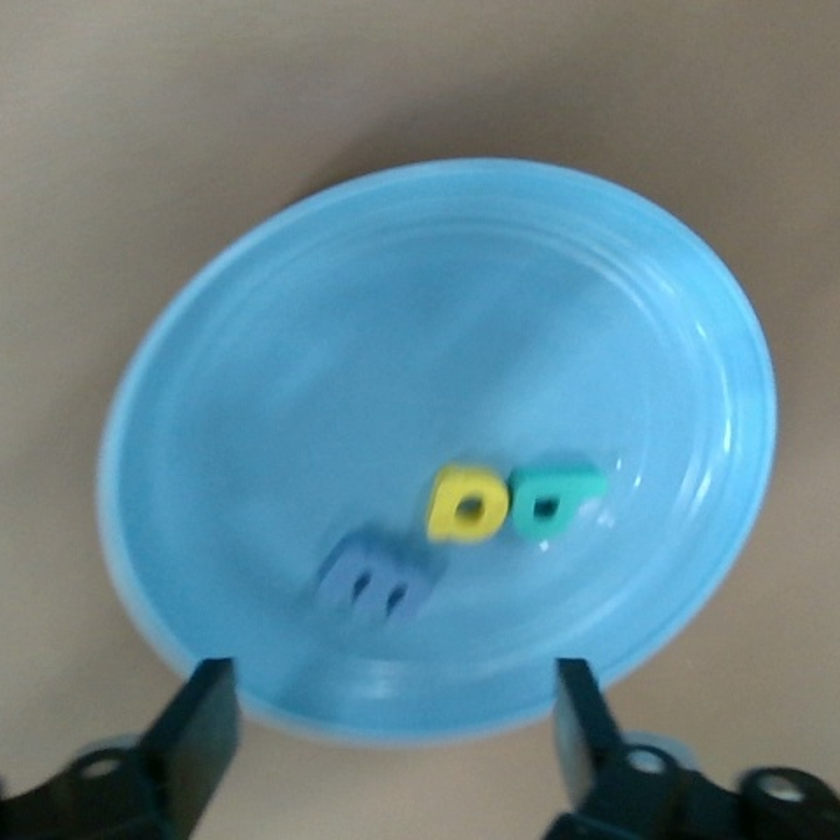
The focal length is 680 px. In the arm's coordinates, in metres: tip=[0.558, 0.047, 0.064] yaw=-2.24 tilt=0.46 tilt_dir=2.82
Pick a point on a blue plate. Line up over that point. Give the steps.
Blue plate: pixel (501, 315)
Spot straight below the gripper: (372, 521)
Error right in the image ≈ 0.042 m
Error up in the image ≈ 0.065 m
Image right, in the arm's axes = (cos(yaw), sin(yaw)) = (cos(-2.24), sin(-2.24)) = (-0.620, -0.784)
Image up, in the arm's axes = (-sin(yaw), cos(yaw)) = (0.784, -0.620)
Move = error right × image right + error up × image up = 0.042 × (-0.620, -0.784) + 0.065 × (0.784, -0.620) = (0.025, -0.073) m
New position = tip + move = (0.558, 0.047) + (0.025, -0.073) = (0.583, -0.026) m
Distance to move = √(0.025² + (-0.073)²) = 0.077 m
Lined up before moving (within 0.02 m)? 0.077 ≥ 0.02, so no
